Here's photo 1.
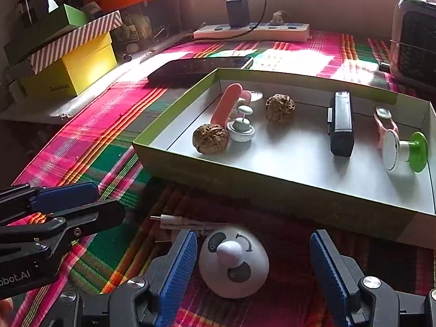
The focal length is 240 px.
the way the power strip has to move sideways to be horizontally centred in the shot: left.
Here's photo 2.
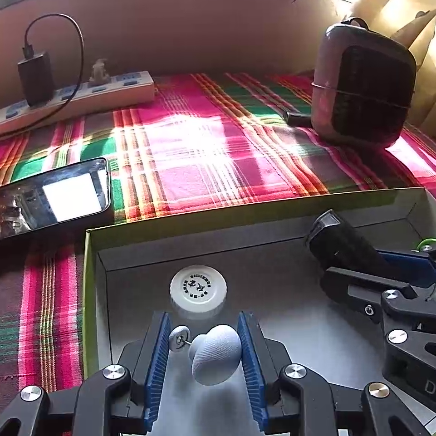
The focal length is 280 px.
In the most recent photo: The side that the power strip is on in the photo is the left.
